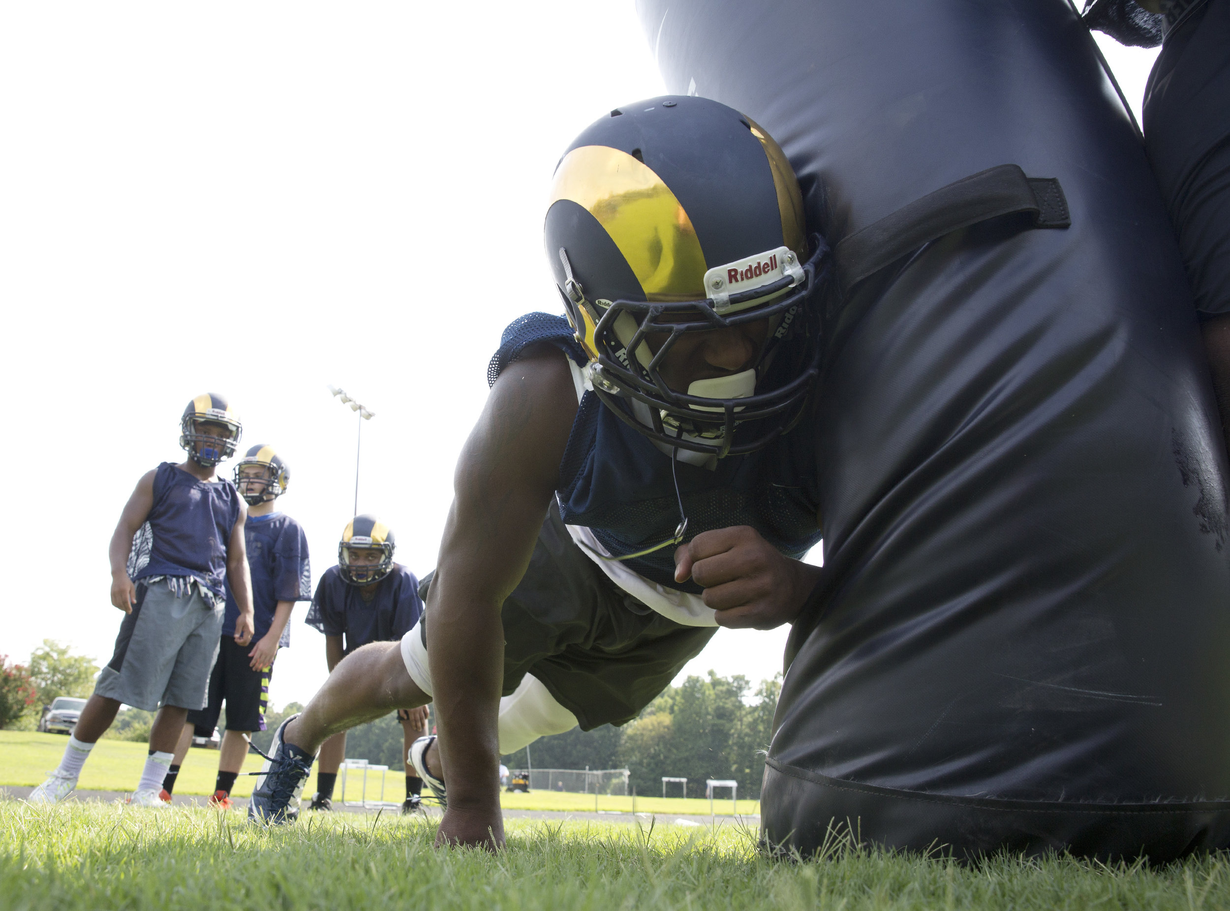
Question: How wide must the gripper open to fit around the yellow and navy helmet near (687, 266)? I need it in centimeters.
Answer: 21.8 centimeters

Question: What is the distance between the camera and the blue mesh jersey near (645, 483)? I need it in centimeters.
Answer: 100.0 centimeters

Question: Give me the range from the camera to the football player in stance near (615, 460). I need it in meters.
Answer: 0.990 meters

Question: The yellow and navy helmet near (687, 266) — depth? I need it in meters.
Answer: 0.879 meters

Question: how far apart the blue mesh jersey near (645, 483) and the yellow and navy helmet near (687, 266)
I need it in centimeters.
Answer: 21.8 centimeters

